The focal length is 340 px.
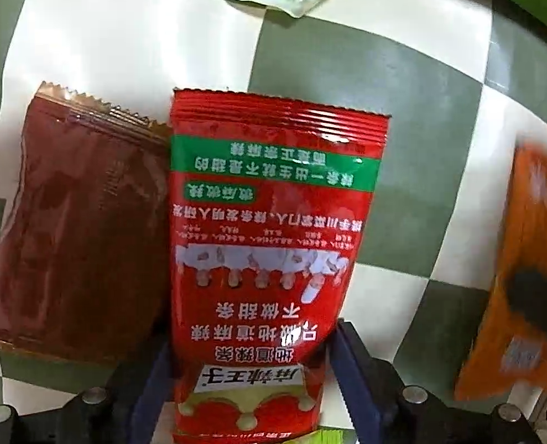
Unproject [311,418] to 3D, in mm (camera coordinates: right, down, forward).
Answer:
(15, 75, 114)

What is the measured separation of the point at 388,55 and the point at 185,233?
0.302ft

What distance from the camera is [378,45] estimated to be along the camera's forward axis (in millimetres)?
105

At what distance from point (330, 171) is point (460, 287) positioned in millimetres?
89

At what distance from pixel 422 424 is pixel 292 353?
0.166 feet

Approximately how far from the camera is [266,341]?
10.1cm

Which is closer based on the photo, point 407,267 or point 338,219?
point 338,219

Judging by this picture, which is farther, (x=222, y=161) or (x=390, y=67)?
(x=390, y=67)

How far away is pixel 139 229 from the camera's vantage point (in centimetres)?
10.0

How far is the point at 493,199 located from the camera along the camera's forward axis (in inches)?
4.77

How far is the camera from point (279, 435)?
11.2cm

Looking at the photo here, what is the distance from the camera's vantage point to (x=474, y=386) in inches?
5.15

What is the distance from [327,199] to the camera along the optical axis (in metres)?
0.090

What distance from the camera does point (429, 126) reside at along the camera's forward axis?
0.372 feet

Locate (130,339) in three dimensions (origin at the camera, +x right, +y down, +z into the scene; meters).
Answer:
(-0.049, 0.040, 0.105)

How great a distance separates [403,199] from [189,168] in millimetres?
78

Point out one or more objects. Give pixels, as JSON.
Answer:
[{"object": "dark brown foil sachet", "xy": [78, 235]}, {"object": "green band", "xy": [275, 167]}]
